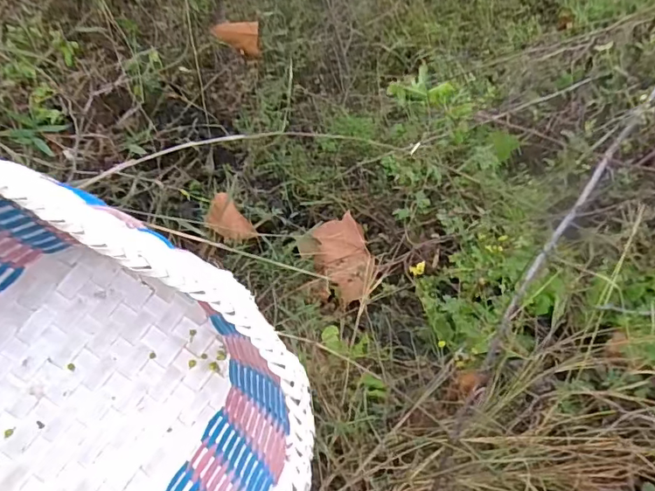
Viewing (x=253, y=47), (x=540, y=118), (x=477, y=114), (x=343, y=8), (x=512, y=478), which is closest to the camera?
(x=512, y=478)

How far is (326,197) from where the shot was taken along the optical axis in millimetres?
1201

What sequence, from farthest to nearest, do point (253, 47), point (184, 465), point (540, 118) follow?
point (253, 47) > point (540, 118) > point (184, 465)

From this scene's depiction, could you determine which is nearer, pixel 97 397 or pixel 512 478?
pixel 97 397

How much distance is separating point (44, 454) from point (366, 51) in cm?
151.0

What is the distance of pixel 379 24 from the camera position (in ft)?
5.35

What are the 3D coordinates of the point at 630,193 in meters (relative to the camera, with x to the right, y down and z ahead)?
(0.342, -0.059, 0.579)

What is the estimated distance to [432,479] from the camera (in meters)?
0.60

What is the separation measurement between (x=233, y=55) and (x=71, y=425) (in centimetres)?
113.8

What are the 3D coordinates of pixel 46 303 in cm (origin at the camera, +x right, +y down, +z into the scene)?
(-20.3, 4.2, 37.2)

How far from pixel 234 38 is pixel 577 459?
117.1 cm

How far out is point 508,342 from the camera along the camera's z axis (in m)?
0.62

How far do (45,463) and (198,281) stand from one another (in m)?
0.23

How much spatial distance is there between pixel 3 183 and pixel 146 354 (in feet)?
0.62

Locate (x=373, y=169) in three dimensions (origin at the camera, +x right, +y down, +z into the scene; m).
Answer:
(0.109, -0.181, 1.213)

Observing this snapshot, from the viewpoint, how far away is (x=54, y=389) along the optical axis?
36.5 centimetres

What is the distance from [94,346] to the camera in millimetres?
375

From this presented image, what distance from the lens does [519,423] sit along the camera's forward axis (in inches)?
23.41

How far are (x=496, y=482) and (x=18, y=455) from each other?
0.48 meters

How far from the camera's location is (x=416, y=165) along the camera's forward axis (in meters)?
1.16

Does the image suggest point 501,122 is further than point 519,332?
Yes

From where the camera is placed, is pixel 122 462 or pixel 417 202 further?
pixel 417 202

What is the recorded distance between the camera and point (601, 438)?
55.9 centimetres
